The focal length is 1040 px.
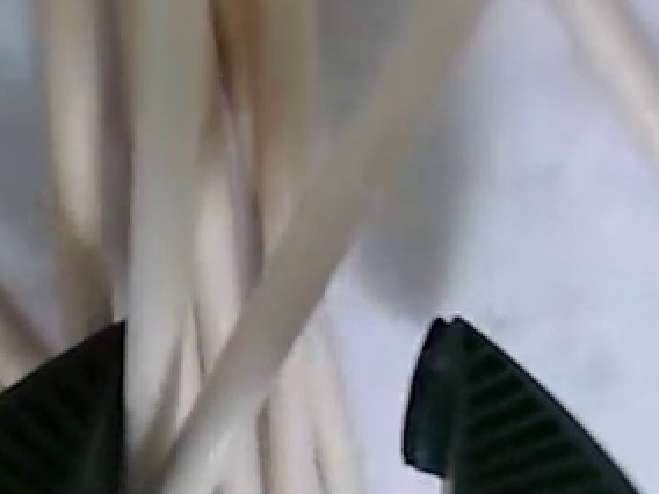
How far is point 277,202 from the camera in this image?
118 millimetres

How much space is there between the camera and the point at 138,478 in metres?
0.124

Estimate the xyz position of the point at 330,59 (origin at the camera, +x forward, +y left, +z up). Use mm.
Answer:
(111, 0, 20)

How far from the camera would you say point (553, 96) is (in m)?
0.115

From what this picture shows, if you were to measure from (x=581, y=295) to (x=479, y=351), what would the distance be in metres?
0.019

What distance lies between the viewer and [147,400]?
12.1 cm

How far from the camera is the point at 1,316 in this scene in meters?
0.131

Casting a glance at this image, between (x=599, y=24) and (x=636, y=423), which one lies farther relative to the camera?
(x=636, y=423)

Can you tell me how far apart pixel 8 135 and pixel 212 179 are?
0.079 feet

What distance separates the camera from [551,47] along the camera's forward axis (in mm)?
111

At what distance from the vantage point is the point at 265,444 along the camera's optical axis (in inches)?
5.63

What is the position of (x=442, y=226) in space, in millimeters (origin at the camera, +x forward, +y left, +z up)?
(125, -13, 2)

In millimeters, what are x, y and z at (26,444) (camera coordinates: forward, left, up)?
(106, 31, -20)

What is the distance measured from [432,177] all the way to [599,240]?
0.073ft

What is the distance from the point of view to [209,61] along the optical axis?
4.30 inches

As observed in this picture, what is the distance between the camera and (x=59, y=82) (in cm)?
11.2

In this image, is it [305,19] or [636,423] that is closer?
[305,19]

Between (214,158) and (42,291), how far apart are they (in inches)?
1.24

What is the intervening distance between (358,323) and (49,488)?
0.156 ft

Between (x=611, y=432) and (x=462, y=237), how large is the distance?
1.59 inches
